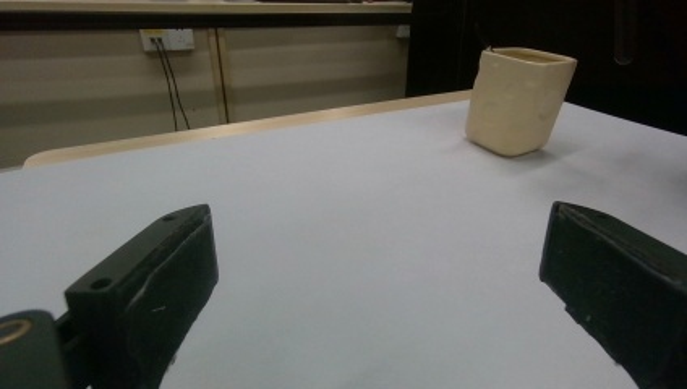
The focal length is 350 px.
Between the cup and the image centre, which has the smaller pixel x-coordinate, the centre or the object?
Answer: the centre
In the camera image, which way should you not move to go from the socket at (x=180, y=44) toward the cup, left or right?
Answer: left
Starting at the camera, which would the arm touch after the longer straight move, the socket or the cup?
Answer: the socket
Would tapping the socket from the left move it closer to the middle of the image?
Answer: yes
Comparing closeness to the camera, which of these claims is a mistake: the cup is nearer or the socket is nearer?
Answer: the socket is nearer
